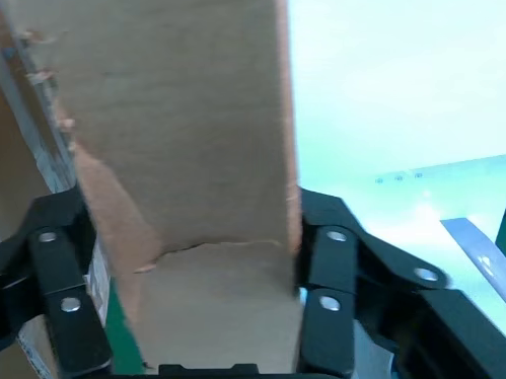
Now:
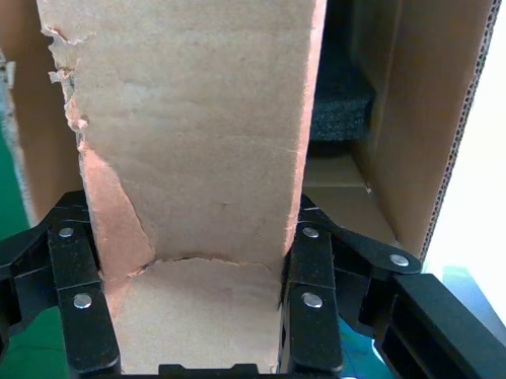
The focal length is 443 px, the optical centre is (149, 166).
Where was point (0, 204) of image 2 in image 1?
out of view
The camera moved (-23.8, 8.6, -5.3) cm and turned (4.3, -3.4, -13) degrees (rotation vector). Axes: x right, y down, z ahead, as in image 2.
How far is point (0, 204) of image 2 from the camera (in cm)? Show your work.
In image 1: out of view, so can't triangulate
Depth ≈ 135.4 cm
